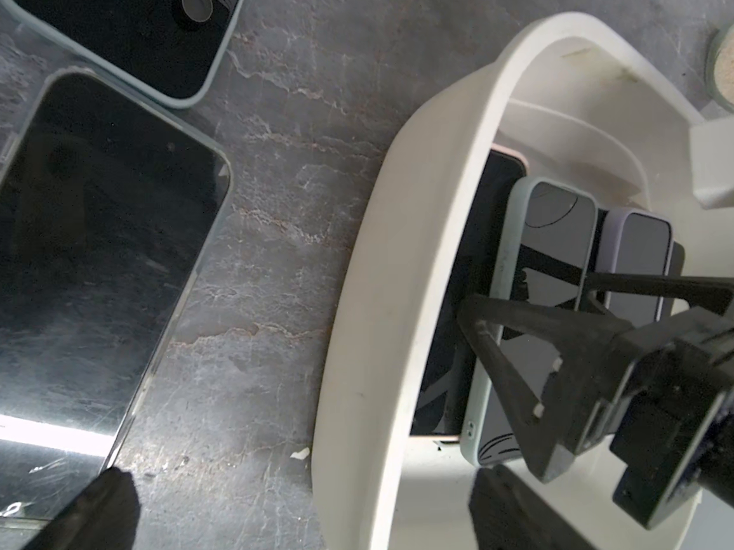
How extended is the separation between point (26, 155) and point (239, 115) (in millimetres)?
82

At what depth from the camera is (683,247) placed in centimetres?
36.3

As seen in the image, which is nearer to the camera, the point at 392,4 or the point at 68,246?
the point at 68,246

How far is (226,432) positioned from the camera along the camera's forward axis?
200 mm

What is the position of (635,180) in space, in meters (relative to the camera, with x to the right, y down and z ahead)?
(0.172, -0.060, 0.306)

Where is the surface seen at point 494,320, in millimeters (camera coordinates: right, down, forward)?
(57, 19, 213)

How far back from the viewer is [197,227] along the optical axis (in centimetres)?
16.2

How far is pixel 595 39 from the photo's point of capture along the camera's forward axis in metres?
0.19

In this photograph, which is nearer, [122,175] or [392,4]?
[122,175]

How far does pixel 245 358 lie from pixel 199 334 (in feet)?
0.09

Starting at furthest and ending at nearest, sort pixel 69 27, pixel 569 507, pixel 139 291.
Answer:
pixel 569 507, pixel 139 291, pixel 69 27

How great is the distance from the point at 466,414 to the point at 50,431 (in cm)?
20.0

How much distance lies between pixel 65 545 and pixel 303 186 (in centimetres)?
15.7

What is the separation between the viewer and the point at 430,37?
23.2 cm

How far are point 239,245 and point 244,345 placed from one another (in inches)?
1.78

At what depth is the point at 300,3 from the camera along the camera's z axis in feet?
0.59

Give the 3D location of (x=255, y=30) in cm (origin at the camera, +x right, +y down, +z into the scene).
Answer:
(-4.8, -9.8, 17.1)

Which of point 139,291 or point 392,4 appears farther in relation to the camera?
point 392,4

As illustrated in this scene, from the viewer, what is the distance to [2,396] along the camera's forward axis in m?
0.13

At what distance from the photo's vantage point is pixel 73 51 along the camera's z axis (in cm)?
12.6

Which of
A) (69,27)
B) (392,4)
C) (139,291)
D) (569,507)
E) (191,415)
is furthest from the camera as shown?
(569,507)

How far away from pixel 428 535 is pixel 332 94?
271mm

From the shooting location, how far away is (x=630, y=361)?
0.16 m
